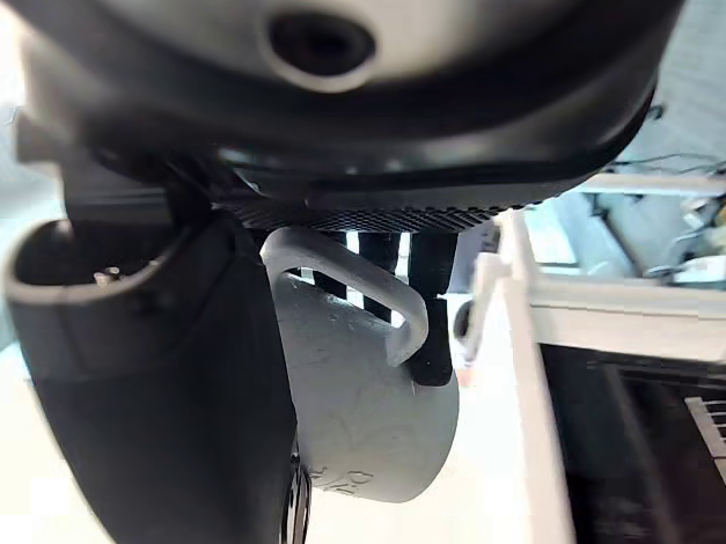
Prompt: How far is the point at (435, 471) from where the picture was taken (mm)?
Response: 135 mm.

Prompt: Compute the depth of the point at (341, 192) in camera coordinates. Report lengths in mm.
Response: 56 mm.

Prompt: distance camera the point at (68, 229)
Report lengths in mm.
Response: 49 mm.

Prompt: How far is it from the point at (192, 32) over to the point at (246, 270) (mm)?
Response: 34 mm.

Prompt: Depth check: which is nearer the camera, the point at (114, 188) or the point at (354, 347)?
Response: The point at (114, 188).

